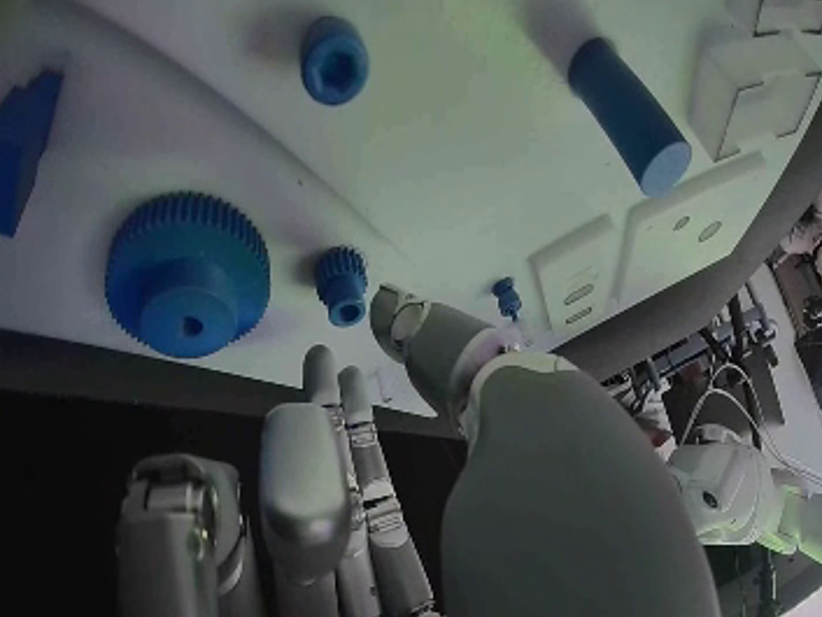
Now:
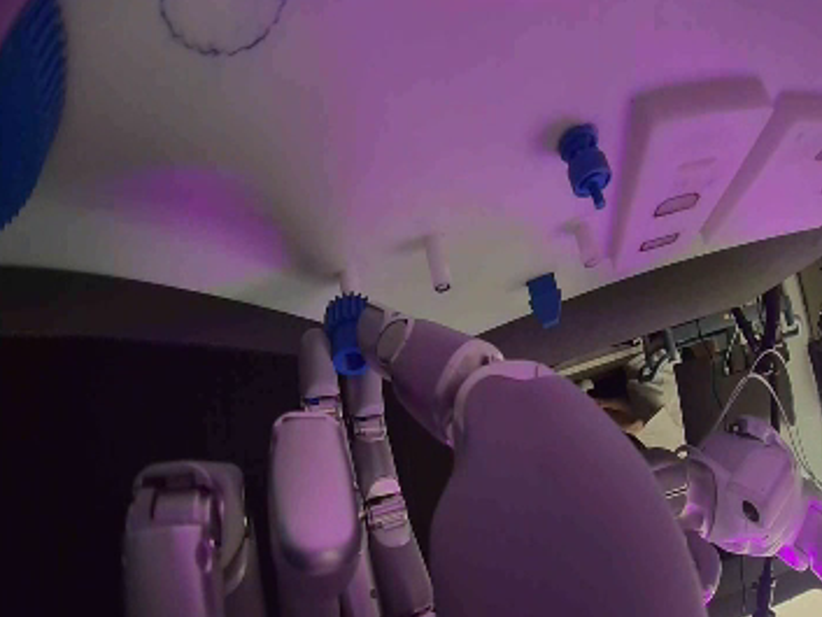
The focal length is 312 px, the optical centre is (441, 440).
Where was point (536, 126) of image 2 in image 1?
[477, 286]
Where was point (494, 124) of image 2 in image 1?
[455, 291]
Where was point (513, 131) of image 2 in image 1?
[465, 291]
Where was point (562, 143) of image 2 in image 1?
[493, 288]
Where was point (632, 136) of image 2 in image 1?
[533, 272]
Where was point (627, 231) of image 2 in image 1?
[551, 317]
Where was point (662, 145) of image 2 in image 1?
[550, 274]
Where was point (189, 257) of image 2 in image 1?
[294, 367]
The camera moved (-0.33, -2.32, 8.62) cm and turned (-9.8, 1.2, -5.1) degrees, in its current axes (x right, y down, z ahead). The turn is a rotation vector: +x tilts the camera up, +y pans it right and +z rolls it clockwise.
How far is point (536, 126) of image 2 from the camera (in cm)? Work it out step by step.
Same point in image 1: (477, 286)
Lens distortion: too large to triangulate
Depth ~ 7.4 cm
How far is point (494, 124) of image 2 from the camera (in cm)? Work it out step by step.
Same point in image 1: (455, 291)
Lens distortion: too large to triangulate
Depth ~ 7.2 cm
